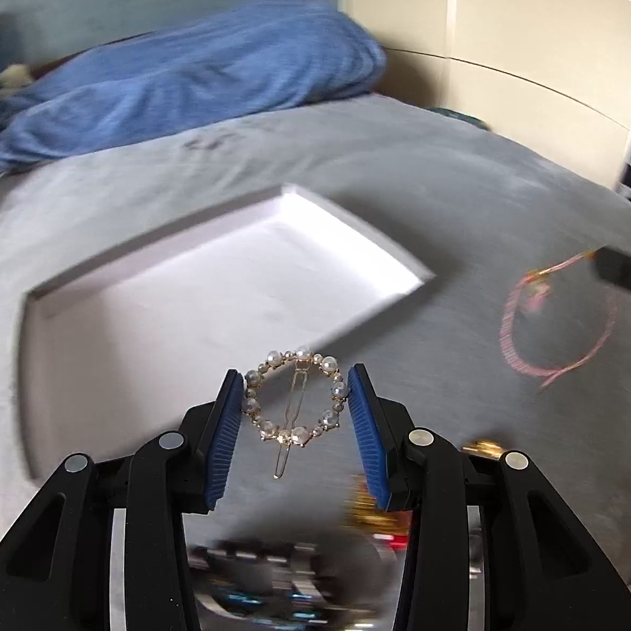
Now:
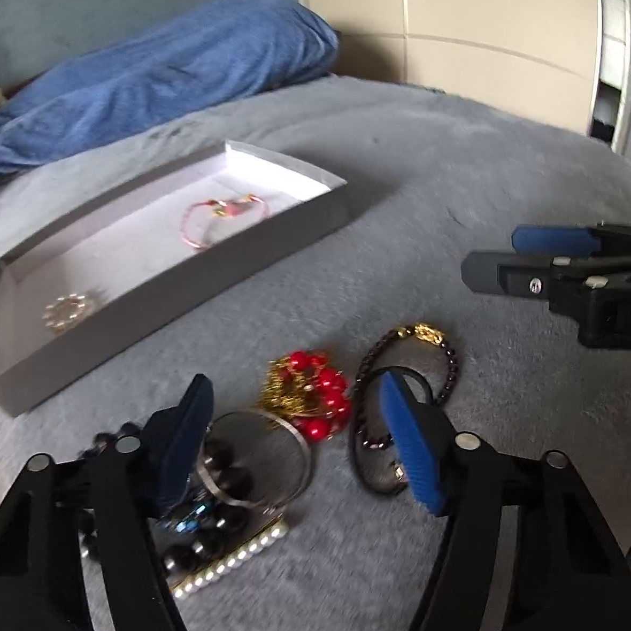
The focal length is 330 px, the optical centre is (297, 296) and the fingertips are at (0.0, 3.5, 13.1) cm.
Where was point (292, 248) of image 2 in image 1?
[370, 342]
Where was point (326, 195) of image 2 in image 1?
[412, 293]
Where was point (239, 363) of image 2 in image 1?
[325, 474]
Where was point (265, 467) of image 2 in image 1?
[353, 575]
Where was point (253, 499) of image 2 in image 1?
[345, 604]
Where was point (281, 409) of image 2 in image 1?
[367, 525]
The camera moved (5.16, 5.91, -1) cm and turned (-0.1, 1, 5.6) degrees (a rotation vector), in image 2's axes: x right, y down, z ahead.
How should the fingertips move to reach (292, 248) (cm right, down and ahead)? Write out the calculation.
In image 1: (370, 342)
Lens distortion: small
Without the rotation = (370, 342) rotated by (0.1, -1, -5.6) degrees = (368, 334)
Parallax in y = 334 − 248 = 86 px
Pixels from centre = 334 − 296 = 38 px
Depth = (focal length × move down − pixels from centre × move ahead) ÷ parallax = (330 × 5.91 − 38 × (-1)) ÷ 86 = (1950.3 − (-38)) ÷ 86 = 1988.3 ÷ 86 = 23.1 cm
Right of the camera = (x − centre x) × depth ÷ focal length = (292 − 297) × 23.1 ÷ 330 = -0.3 cm
Down from the camera = (y − centre y) × depth ÷ focal length = (248 − 296) × 23.1 ÷ 330 = -3.4 cm
From the fingertips = (right, down, depth) − fingertips = (-0.3, -3.4, 23.1) − (0.0, 3.5, 13.1) = (-0.3, -6.9, 10.0) cm
Is that point where the fingertips would close? no
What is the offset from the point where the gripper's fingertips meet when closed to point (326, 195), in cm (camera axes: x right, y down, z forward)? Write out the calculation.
In image 1: (412, 293)
Lens distortion: small
Without the rotation = (412, 293) rotated by (0.1, -1, -5.6) degrees = (405, 282)
Parallax in y = 282 − 195 = 87 px
Pixels from centre = 282 − 296 = -14 px
Depth = (focal length × move down − pixels from centre × move ahead) ÷ parallax = (330 × 5.91 − (-14) × (-1)) ÷ 87 = (1950.3 − 14) ÷ 87 = 1936.3 ÷ 87 = 22.3 cm
Right of the camera ≈ 2.0 cm
Down from the camera ≈ -7.0 cm
From the fingertips = (right, down, depth) − fingertips = (2.0, -7.0, 22.3) − (0.0, 3.5, 13.1) = (2.0, -10.5, 9.2) cm
Is that point where the fingertips would close? no
